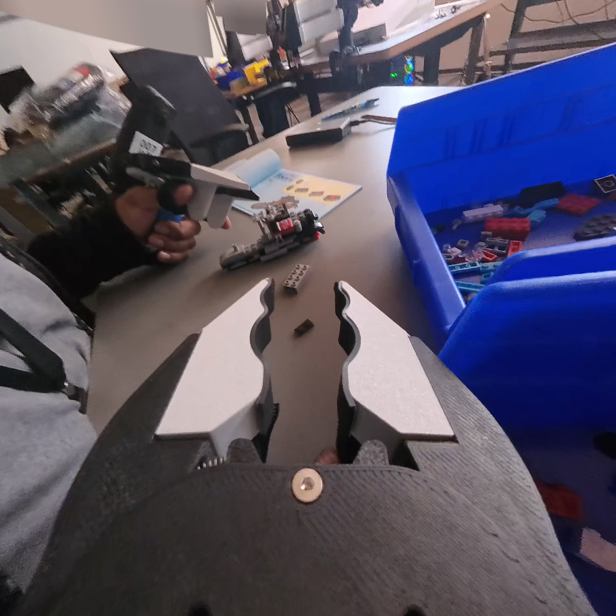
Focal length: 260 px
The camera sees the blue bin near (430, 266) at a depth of 16.6 centimeters.
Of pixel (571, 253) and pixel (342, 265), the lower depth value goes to pixel (571, 253).
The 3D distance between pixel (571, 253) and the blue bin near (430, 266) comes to 8.2 centimeters.
